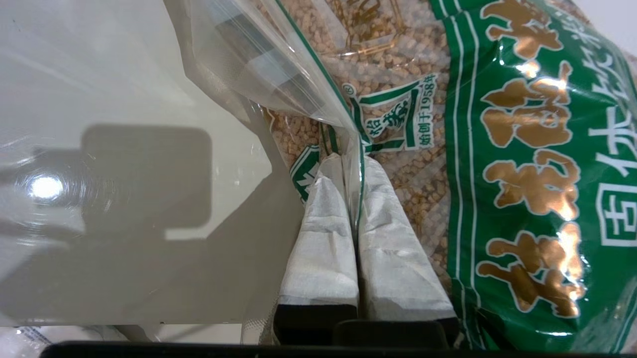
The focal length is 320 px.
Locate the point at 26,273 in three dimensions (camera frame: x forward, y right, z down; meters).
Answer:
(0.280, -0.256, 0.077)

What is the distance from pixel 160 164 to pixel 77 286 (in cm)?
13.9

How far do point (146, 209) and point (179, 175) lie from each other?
4.6 cm

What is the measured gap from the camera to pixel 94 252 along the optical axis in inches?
11.66

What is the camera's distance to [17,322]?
0.280m

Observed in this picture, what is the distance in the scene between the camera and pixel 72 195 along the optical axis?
282mm

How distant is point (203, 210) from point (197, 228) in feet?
0.066

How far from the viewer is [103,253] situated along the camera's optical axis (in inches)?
11.76

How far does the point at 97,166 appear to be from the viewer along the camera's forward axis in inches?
11.02

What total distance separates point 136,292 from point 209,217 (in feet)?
0.337

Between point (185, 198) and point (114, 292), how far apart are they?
11.5 cm

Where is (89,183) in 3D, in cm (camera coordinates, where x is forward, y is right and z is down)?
(28.2, -20.3, -0.1)

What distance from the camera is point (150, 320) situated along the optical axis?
32.1 centimetres

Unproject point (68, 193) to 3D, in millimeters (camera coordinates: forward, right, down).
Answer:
(281, -220, 7)

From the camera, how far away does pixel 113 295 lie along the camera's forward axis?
30.7 centimetres

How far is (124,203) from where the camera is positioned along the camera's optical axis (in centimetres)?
29.3

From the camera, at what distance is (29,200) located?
0.274 m

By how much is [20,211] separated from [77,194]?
4.7cm
